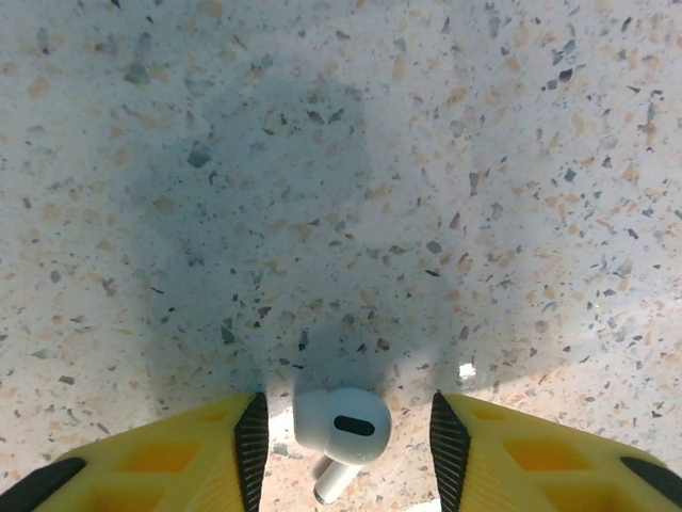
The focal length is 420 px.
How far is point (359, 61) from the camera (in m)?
0.078
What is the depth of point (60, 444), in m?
0.091
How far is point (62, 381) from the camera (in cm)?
8.7
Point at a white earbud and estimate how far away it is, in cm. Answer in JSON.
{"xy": [341, 419], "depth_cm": 8.6}
